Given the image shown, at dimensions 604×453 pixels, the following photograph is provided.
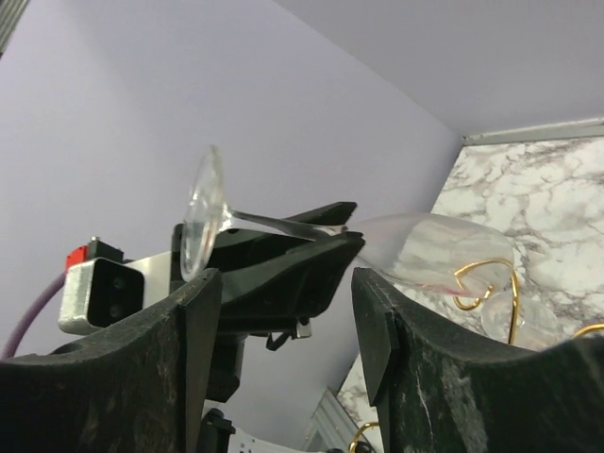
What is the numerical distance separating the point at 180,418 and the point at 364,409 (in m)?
0.819

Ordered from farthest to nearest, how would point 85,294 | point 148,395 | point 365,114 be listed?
point 365,114
point 85,294
point 148,395

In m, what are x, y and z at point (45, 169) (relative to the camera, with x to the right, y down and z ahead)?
(-0.475, -0.108, 0.677)

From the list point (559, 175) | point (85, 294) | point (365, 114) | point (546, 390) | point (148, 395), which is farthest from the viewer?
point (365, 114)

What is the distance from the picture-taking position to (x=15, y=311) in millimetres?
695

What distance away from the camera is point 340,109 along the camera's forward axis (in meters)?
0.855

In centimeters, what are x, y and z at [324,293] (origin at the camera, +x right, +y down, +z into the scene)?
(1.3, 4.3, 24.5)

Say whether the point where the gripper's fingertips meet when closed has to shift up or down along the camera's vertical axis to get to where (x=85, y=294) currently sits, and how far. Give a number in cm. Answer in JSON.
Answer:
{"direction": "down", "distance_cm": 2.0}

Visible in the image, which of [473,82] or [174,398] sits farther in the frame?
[473,82]

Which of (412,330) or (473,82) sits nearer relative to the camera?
(412,330)

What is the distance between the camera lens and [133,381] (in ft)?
0.226

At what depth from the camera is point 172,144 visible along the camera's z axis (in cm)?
74.3

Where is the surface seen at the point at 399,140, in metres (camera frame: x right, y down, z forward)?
(0.237, -0.218, 0.917)

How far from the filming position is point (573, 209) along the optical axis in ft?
2.006

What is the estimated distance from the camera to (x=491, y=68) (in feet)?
2.197

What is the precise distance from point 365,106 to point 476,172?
29.8 centimetres

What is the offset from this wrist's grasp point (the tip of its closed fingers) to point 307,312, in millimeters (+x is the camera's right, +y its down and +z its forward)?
(9, 39, 101)

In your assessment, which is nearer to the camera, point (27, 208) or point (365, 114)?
point (27, 208)

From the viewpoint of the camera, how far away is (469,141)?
3.056ft

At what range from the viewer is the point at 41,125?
66.4cm

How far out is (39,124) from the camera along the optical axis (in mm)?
662

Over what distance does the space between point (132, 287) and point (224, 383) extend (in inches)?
6.31

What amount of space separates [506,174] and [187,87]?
676 millimetres

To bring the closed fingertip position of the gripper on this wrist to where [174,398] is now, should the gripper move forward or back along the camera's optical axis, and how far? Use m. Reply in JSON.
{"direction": "back", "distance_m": 0.059}

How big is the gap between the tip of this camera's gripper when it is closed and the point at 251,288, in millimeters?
74

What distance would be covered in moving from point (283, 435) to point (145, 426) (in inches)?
39.05

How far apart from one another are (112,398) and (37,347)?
2.746 feet
